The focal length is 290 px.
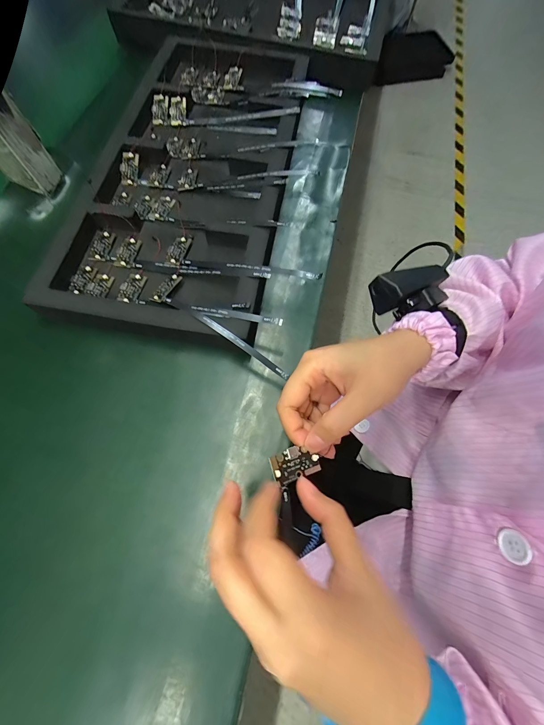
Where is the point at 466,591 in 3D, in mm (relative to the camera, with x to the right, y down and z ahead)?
(131, 154, 198)

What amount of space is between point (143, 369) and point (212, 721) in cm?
27.0

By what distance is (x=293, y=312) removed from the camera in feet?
1.033

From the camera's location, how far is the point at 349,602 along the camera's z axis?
141mm

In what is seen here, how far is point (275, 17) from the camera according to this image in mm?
473

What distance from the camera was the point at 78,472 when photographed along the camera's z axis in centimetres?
25.7

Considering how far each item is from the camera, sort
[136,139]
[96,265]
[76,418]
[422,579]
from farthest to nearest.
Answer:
[136,139], [96,265], [76,418], [422,579]

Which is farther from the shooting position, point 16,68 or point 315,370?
point 16,68

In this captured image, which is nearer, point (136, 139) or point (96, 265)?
point (96, 265)

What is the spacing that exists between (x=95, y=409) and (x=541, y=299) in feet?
1.304

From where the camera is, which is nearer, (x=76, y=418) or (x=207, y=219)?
(x=76, y=418)

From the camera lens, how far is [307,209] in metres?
0.375

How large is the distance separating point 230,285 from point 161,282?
73 mm

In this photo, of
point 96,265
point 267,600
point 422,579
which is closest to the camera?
point 267,600

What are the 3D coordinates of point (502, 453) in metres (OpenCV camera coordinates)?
(0.166, 0.066, 0.212)

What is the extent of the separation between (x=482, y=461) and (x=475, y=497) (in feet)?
0.088

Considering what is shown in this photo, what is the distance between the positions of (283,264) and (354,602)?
0.304 metres

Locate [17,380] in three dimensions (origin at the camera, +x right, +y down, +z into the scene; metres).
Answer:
(-0.247, 0.017, 0.285)

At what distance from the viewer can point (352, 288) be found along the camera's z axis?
1235mm

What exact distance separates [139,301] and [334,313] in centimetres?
93.2

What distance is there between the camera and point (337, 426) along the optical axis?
0.197 metres

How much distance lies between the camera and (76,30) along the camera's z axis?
0.814m

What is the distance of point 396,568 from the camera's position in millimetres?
316
